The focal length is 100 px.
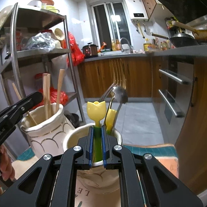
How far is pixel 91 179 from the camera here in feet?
0.315

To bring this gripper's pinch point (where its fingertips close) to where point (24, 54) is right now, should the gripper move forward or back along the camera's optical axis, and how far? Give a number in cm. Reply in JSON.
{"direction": "forward", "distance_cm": 22.5}

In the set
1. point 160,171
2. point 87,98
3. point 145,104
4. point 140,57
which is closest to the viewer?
point 160,171

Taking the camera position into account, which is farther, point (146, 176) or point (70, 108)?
point (70, 108)

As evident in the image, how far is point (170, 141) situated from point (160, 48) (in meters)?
1.458

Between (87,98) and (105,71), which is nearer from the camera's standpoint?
(105,71)

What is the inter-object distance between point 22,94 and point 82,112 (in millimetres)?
682

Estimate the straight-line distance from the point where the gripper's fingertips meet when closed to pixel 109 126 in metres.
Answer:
0.017

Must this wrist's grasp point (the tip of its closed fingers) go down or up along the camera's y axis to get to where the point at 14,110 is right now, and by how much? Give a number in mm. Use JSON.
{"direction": "up", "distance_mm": 31}

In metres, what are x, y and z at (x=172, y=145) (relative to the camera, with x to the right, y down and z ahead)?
(0.207, 0.121, 0.220)

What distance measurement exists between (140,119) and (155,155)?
1.048 m

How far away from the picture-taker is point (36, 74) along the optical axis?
0.767 m

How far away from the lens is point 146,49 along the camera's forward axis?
1468 millimetres

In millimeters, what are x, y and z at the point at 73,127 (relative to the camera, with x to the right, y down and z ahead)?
(-54, 43, 165)

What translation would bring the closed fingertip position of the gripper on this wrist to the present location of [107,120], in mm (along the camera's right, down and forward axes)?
(12, -15, 7)

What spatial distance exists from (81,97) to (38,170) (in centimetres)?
172.9

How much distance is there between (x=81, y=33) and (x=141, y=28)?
1.219m

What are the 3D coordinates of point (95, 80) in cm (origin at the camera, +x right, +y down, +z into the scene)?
(-13.6, -37.6, 159.4)

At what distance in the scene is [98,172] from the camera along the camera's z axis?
0.311ft

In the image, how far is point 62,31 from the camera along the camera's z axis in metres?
0.979

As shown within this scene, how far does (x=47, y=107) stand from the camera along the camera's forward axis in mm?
163

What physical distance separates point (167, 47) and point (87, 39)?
152.1cm

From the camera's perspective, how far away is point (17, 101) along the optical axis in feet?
1.964

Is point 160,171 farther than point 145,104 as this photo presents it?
No

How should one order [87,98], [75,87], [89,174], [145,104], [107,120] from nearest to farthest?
[89,174], [107,120], [75,87], [145,104], [87,98]

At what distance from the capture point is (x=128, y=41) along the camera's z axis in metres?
1.668

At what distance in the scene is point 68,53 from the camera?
2.504 feet
